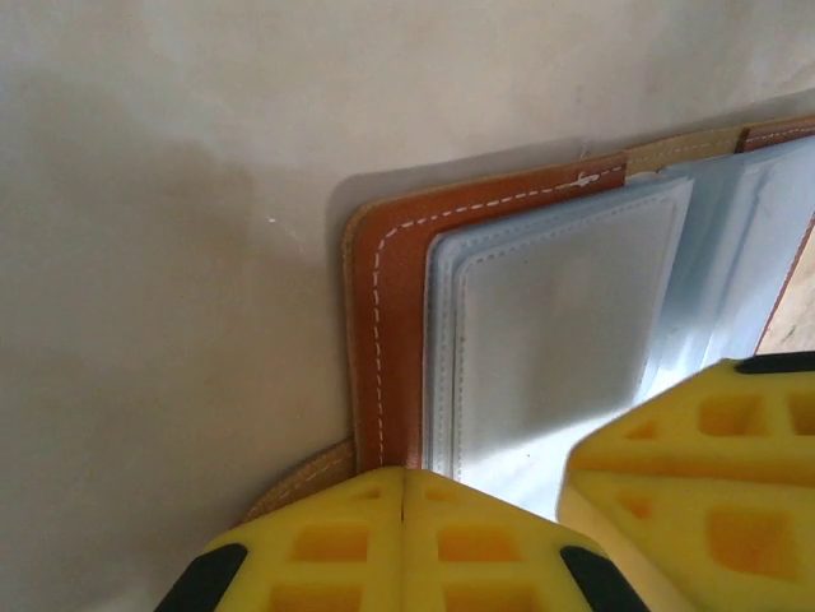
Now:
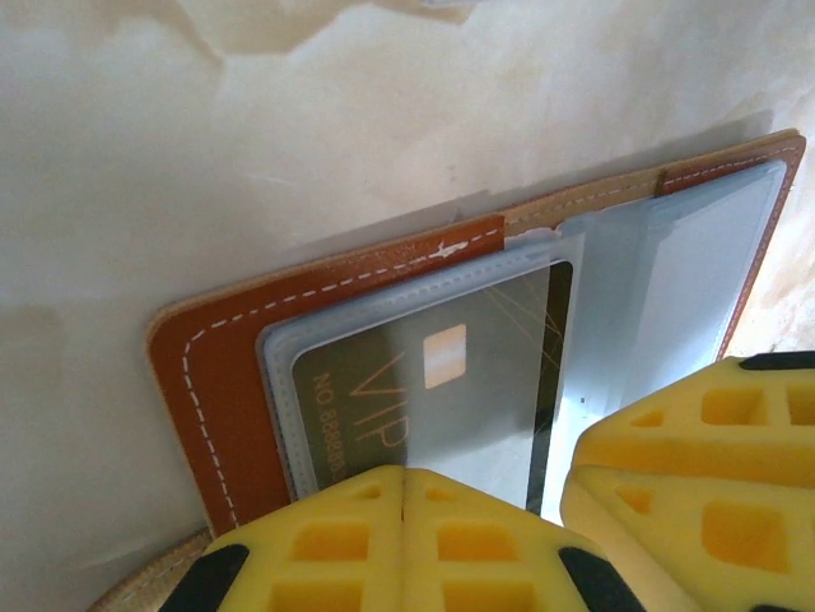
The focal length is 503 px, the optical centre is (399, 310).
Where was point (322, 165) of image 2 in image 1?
[483, 66]
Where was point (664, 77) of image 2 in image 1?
[750, 29]
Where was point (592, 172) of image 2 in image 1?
[682, 116]
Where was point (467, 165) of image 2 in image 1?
[591, 89]
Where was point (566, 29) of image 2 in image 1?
out of view
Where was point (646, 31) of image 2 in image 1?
out of view
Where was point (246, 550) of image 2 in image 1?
on the gripper
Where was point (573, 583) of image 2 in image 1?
on the gripper
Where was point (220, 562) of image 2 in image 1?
on the gripper
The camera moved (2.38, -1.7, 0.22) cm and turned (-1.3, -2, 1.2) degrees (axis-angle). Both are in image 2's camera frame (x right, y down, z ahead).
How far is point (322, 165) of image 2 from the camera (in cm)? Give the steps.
Match in image 1: (483, 66)
Lens distortion: small
Corrected for the turn = (483, 66) rotated by (1.3, 2, -1.2) degrees = (497, 48)
Disparity in x = 497 - 322 = 175 px
Pixels from centre = 497 - 399 = 98 px
Depth = (focal length · move right - pixels from centre · move ahead) / disparity = (503 · 2.38 - 98 · 0.22) / 175 = (1197.14 - 21.56) / 175 = 1175.58 / 175 = 6.7 cm
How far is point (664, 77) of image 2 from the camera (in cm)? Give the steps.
Match in image 1: (750, 29)
Lens distortion: small
Corrected for the turn = (750, 29) rotated by (1.3, 2, -1.2) degrees = (775, -1)
Disparity in x = 775 - 664 = 111 px
Pixels from centre = 775 - 399 = 376 px
Depth = (focal length · move right - pixels from centre · move ahead) / disparity = (503 · 2.38 - 376 · 0.22) / 111 = (1197.14 - 82.72) / 111 = 1114.42 / 111 = 10.0 cm
